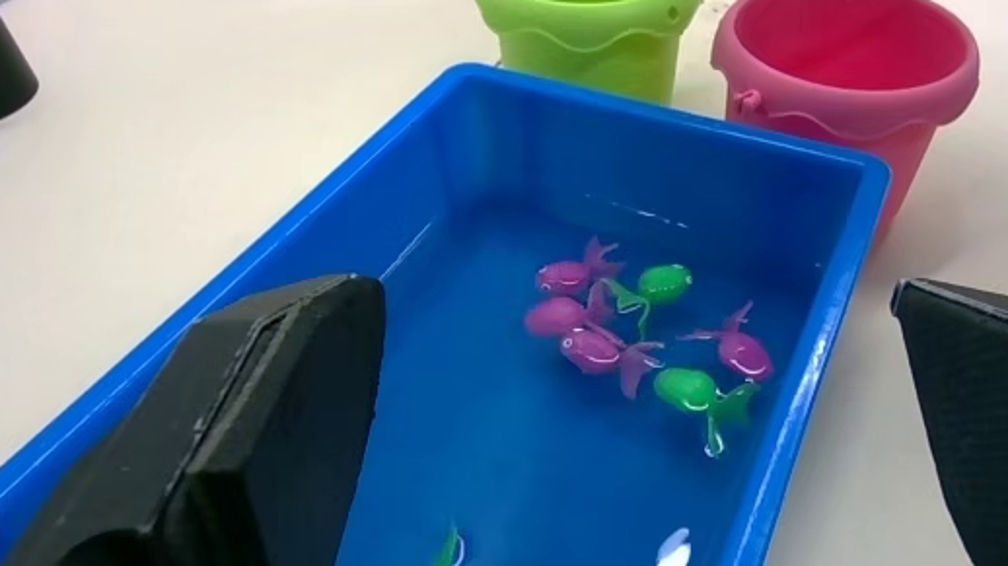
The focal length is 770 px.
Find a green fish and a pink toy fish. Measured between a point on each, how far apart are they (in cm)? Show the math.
Green fish: pixel (689, 389), depth ≈ 27.9 cm
Pink toy fish: pixel (569, 277), depth ≈ 33.6 cm
Difference in the image plane ≈ 6.5 cm
Depth difference = 33.6 − 27.9 = 5.7 cm
Total distance = √(difference in the image plane² + depth difference²) = √(6.5² + 5.7²) = 8.6 cm
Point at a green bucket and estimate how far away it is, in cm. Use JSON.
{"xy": [565, 14], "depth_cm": 35.0}
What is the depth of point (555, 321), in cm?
31.5
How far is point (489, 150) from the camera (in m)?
0.353
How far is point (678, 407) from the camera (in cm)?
28.2
